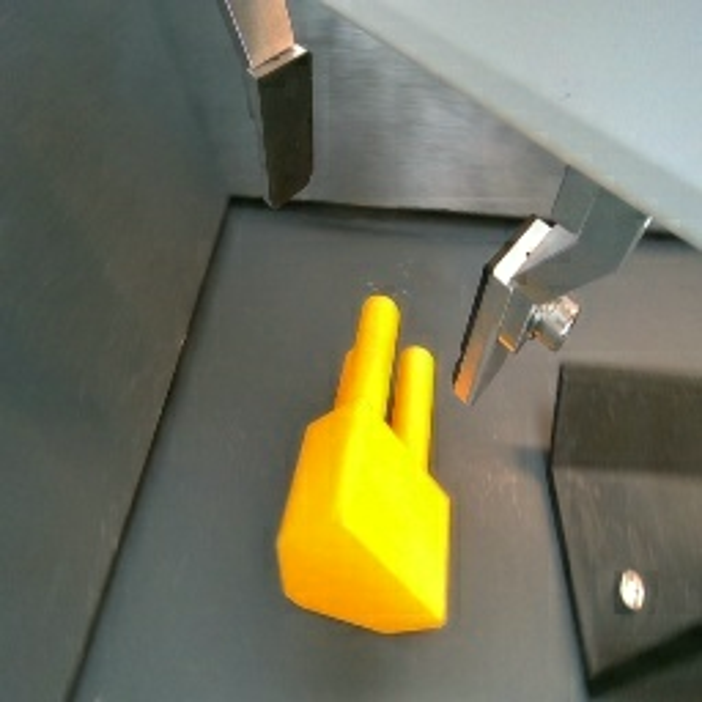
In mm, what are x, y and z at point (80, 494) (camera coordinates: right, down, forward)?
(-115, 46, 186)

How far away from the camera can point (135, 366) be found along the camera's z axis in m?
0.221

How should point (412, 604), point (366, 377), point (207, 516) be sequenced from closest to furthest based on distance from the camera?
point (412, 604) < point (366, 377) < point (207, 516)

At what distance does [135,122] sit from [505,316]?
0.249 m

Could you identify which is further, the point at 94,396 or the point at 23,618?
the point at 94,396

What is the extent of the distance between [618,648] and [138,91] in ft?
1.113

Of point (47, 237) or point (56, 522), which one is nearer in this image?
point (56, 522)

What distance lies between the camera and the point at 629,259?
0.990ft

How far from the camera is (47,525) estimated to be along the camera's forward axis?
0.174 metres

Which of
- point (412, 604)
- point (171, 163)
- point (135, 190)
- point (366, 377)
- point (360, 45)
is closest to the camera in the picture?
point (412, 604)

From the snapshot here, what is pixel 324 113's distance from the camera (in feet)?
1.003

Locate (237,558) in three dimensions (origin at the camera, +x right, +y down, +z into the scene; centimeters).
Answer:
(-4.9, 7.1, 19.9)

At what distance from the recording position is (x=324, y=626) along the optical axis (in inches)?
7.31

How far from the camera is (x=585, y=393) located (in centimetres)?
20.9

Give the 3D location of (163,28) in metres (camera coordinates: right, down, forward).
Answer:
(-0.128, -0.174, 0.303)

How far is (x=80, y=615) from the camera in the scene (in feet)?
0.574

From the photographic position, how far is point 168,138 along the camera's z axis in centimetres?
28.1

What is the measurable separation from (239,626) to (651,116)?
0.628ft

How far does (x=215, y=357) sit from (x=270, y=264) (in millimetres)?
66

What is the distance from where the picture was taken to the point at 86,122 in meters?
0.234

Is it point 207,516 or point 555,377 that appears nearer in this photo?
point 207,516

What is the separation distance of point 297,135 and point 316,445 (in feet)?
0.281

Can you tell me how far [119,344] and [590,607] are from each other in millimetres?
240
